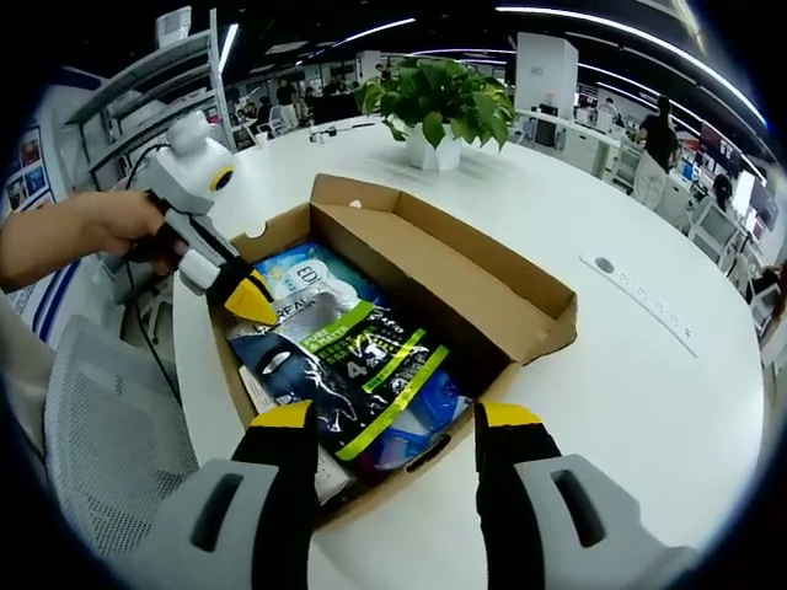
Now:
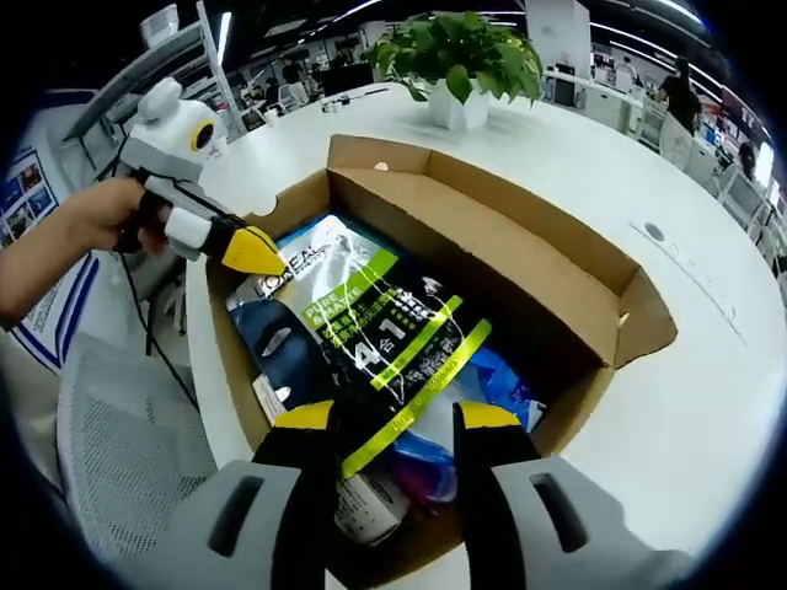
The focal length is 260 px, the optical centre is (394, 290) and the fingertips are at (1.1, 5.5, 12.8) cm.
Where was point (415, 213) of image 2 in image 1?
[381, 249]
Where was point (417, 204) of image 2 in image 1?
[384, 241]
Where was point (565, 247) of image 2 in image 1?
[510, 280]
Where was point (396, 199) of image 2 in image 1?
[366, 236]
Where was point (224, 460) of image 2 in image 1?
[205, 459]
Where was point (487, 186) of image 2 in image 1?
[447, 226]
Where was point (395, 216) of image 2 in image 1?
[365, 251]
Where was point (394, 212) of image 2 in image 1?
[364, 247]
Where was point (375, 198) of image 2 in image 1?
[349, 234]
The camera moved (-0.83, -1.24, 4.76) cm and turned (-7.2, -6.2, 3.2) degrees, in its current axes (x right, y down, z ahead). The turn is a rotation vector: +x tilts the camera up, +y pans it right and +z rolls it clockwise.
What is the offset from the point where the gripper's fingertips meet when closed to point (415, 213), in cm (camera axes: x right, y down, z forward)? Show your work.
In image 1: (381, 249)
Lens distortion: small
Corrected for the turn = (381, 249) rotated by (7.2, 6.2, -3.2) degrees = (406, 215)
Disparity in x = 406 - 415 = -9 px, too small to triangulate
Depth by eye ≈ 17.4 cm
Right of the camera ≈ 1.4 cm
Down from the camera ≈ -5.4 cm
Offset = (right, down, depth) - fingertips = (1.4, -5.4, 17.4) - (1.1, 5.5, 12.8) = (0.3, -10.9, 4.6) cm
Is that point where the fingertips would close? no
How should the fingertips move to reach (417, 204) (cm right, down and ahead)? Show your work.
In image 1: (384, 241)
Lens distortion: small
Corrected for the turn = (384, 241) rotated by (7.2, 6.2, -3.2) degrees = (409, 206)
Disparity in x = 409 - 417 = -8 px, too small to triangulate
Depth by eye ≈ 19.7 cm
Right of the camera ≈ 1.8 cm
Down from the camera ≈ -6.8 cm
Offset = (right, down, depth) - fingertips = (1.8, -6.8, 19.7) - (1.1, 5.5, 12.8) = (0.7, -12.3, 6.9) cm
Is that point where the fingertips would close? no
